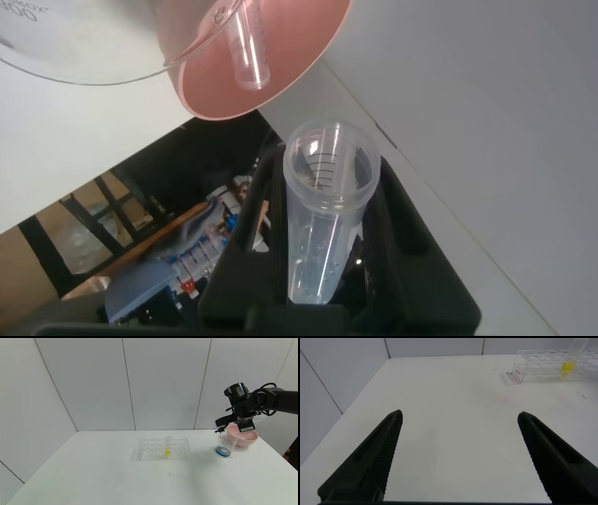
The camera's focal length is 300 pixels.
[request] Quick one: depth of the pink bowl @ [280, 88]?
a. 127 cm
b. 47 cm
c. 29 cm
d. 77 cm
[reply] c.
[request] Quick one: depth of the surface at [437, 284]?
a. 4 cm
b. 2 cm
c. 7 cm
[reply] c.
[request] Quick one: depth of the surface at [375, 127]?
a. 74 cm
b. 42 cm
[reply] b.
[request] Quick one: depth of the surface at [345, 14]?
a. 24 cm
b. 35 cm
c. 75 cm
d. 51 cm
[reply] a.
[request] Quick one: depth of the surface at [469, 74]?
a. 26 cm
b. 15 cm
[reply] a.
